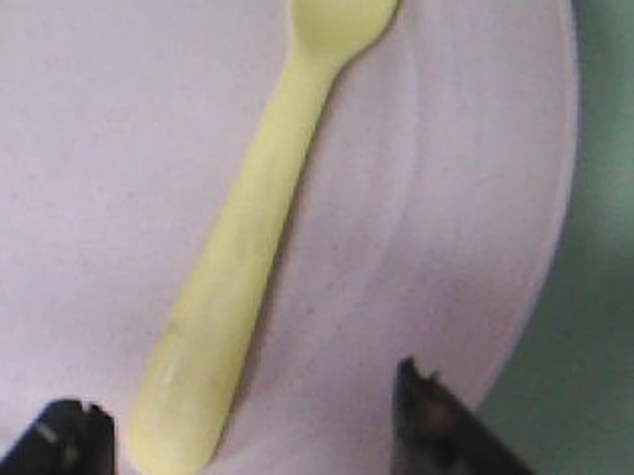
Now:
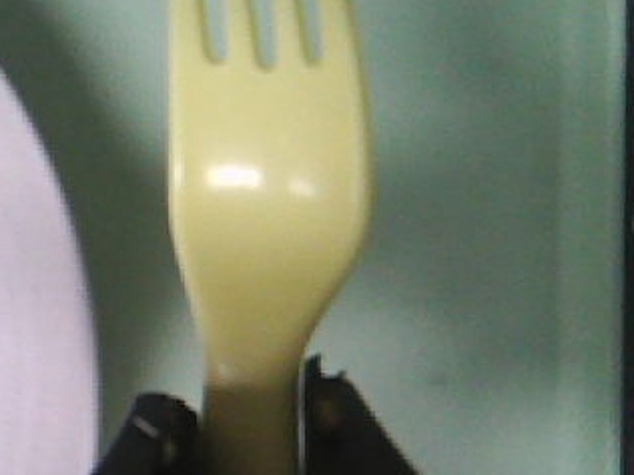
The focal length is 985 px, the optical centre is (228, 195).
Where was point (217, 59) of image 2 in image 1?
moved
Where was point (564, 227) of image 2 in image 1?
out of view
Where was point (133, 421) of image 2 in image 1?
on the gripper
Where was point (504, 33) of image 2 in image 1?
out of view
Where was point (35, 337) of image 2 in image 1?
[454, 165]
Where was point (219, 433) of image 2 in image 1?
moved
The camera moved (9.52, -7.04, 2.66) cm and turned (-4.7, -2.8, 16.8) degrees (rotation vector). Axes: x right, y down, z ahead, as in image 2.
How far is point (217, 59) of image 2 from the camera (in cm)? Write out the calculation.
Same point in image 1: it moved, so can't triangulate
Estimated depth ≈ 11.5 cm
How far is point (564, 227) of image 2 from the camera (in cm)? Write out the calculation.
Same point in image 1: out of view, so can't triangulate
Estimated depth ≈ 19.5 cm
